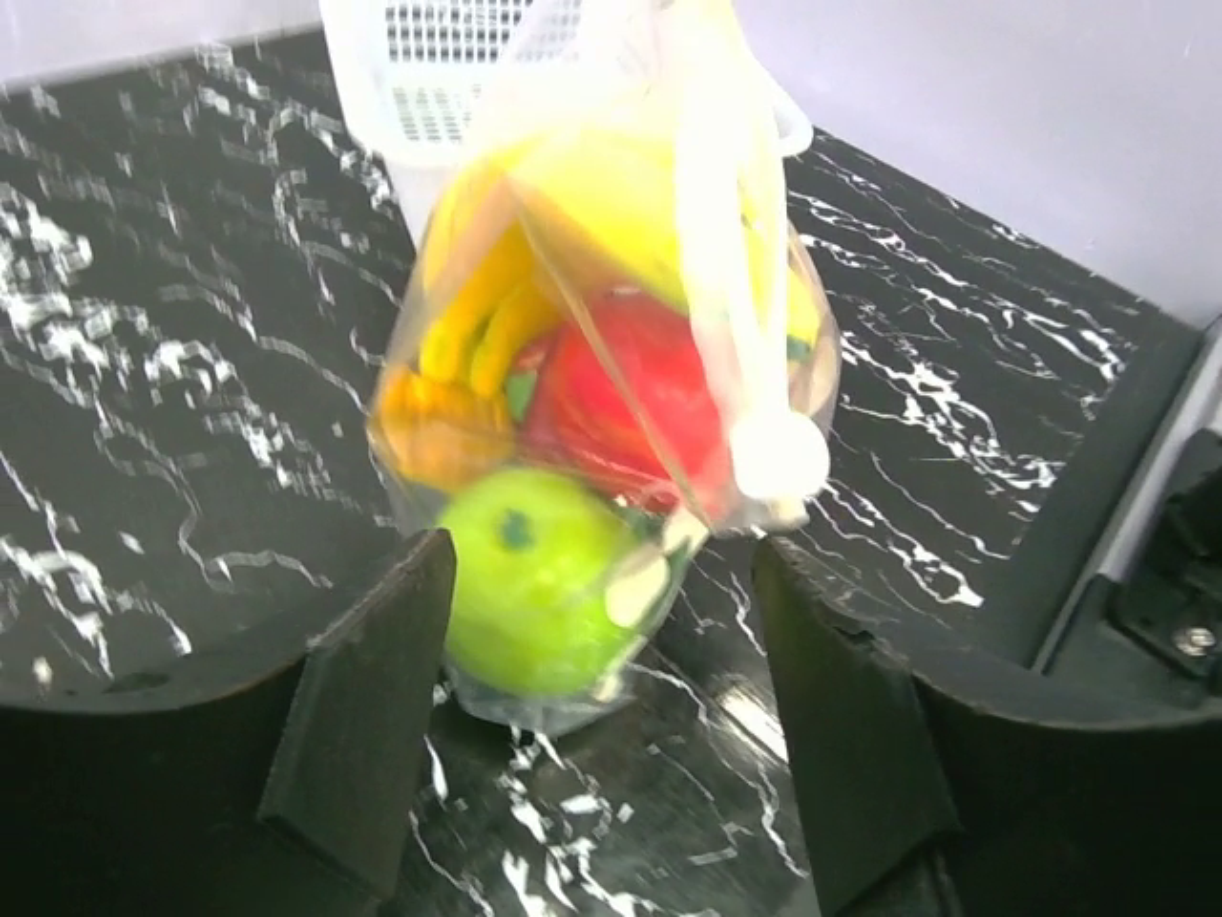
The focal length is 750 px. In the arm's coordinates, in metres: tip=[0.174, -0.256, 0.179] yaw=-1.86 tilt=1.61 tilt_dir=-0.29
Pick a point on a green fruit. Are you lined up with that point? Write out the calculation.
Green fruit: pixel (541, 543)
Going straight down, the gripper lands at: (540, 823)
Error right in the image: about -0.011 m
Error up in the image: about 0.045 m
Image right, in the arm's axes = (cos(yaw), sin(yaw)) = (cos(-1.86), sin(-1.86)) = (-0.285, -0.958)
Image up, in the arm's axes = (-sin(yaw), cos(yaw)) = (0.958, -0.285)
Move = error right * image right + error up * image up = -0.011 * (-0.285, -0.958) + 0.045 * (0.958, -0.285) = (0.046, -0.002) m
Goal = tip + move = (0.174, -0.256) + (0.046, -0.002) = (0.220, -0.258) m
Distance to move = sqrt(0.046^2 + (-0.002)^2) = 0.046 m
Lined up (within 0.02 m)? 0.046 >= 0.02, so no
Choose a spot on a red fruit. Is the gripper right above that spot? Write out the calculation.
Red fruit: pixel (583, 425)
Going straight down, the gripper lands at: (540, 823)
Error right in the image: about -0.003 m
Error up in the image: about 0.064 m
Image right, in the arm's axes = (cos(yaw), sin(yaw)) = (cos(-1.86), sin(-1.86)) = (-0.285, -0.958)
Image up, in the arm's axes = (-sin(yaw), cos(yaw)) = (0.958, -0.285)
Move = error right * image right + error up * image up = -0.003 * (-0.285, -0.958) + 0.064 * (0.958, -0.285) = (0.062, -0.015) m
Goal = tip + move = (0.174, -0.256) + (0.062, -0.015) = (0.236, -0.271) m
Distance to move = sqrt(0.062^2 + (-0.015)^2) = 0.064 m
Lined up (within 0.02 m)? 0.064 >= 0.02, so no
